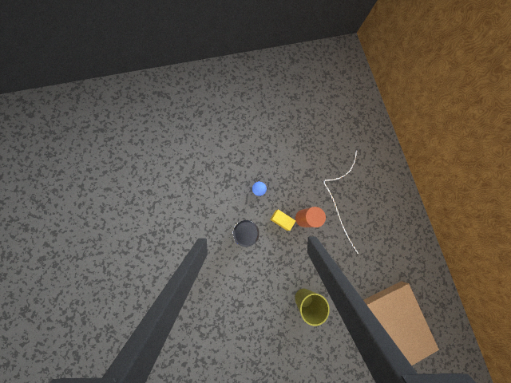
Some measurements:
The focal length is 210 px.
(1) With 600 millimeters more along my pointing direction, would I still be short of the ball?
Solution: No
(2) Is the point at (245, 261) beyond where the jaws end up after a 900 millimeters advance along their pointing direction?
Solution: No
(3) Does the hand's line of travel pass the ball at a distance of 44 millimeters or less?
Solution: Yes
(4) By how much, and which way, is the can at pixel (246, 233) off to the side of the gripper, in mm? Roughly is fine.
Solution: 20 millimeters left
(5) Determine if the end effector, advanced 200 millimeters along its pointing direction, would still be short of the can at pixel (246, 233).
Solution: Yes
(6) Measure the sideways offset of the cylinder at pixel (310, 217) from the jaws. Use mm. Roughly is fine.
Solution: 127 millimeters right
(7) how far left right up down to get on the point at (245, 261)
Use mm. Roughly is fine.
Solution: 27 millimeters left, then 208 millimeters down
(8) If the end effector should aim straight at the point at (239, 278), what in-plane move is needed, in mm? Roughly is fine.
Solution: 41 millimeters left, then 246 millimeters down
